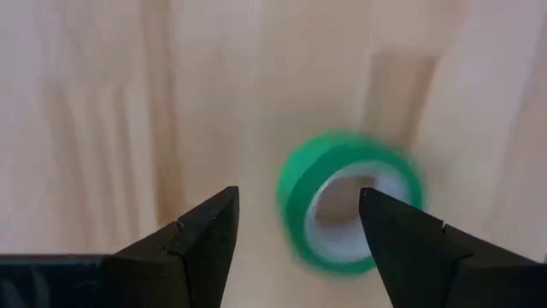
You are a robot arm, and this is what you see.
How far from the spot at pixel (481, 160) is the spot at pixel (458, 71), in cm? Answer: 5
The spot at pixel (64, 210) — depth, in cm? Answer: 12
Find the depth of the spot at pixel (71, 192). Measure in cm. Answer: 12
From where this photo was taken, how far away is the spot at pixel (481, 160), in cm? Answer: 14
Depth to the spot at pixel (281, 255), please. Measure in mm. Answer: 145
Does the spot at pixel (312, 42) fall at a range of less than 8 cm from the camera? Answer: nope
